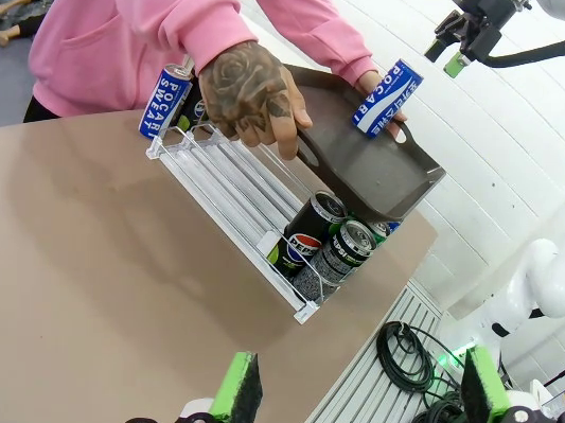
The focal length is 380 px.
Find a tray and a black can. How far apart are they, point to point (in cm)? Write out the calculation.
Tray: pixel (382, 176), depth ≈ 54.4 cm
Black can: pixel (351, 245), depth ≈ 48.7 cm
Offset across the image ≈ 11.2 cm
Depth offset = 54.4 − 48.7 = 5.7 cm
Distance = √(offset across the image² + depth offset²) = √(11.2² + 5.7²) = 12.6 cm
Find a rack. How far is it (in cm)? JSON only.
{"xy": [249, 203], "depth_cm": 65.8}
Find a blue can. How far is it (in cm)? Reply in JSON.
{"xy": [401, 81], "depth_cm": 55.0}
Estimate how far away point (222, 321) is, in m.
0.47
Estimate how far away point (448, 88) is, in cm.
171.9
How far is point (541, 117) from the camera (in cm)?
151.9
